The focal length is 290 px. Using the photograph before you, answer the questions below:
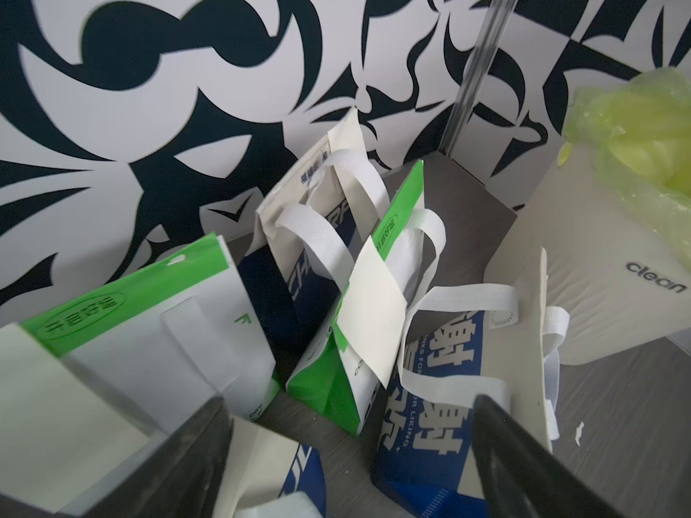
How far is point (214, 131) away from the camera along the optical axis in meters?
0.429

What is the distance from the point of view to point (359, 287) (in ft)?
0.721

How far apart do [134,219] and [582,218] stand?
60.5 centimetres

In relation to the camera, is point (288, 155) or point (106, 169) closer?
point (106, 169)

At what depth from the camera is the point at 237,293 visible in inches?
10.53

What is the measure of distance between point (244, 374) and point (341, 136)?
26.5 cm

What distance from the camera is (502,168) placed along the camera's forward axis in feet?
2.342

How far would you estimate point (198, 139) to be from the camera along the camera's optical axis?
1.389 feet

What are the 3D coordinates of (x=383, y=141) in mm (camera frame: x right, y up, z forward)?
(87, 255, 660)

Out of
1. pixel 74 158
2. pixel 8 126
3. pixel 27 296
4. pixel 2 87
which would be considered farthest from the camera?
pixel 27 296

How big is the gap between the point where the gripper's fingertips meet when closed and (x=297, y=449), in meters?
0.159

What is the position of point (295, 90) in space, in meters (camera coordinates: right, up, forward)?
(-0.081, 0.256, 0.459)

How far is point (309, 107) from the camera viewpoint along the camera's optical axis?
49.7 cm

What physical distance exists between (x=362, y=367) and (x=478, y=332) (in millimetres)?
127

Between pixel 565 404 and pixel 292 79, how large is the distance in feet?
2.043

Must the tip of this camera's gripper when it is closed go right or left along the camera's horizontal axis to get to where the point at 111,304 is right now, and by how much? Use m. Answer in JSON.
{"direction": "left", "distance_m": 0.165}

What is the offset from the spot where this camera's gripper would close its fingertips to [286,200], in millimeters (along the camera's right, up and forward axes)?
(-53, 97, 164)

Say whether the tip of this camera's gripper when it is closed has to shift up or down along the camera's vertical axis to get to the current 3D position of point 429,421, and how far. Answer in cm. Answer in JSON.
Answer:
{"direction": "down", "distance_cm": 10.3}

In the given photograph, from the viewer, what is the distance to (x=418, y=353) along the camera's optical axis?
359mm

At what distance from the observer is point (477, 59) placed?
0.642m

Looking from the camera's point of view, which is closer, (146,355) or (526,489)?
(526,489)

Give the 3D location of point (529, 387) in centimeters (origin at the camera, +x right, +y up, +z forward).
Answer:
(12.8, -8.4, 20.5)

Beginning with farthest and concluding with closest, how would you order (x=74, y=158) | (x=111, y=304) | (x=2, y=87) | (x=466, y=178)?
(x=466, y=178)
(x=74, y=158)
(x=2, y=87)
(x=111, y=304)

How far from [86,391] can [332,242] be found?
8.08 inches

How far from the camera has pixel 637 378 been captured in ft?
1.559

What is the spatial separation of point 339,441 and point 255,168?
42.3cm
